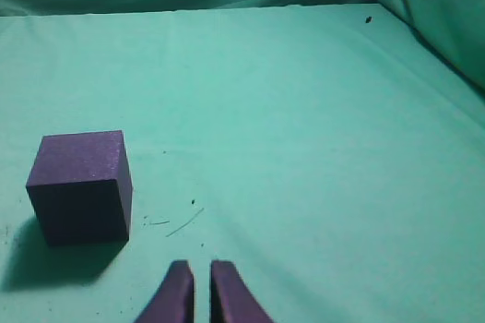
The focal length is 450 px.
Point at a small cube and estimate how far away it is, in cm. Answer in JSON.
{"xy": [79, 183], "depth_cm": 27.7}
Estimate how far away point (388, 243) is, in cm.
30.1
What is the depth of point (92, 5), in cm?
69.0
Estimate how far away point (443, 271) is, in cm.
28.0
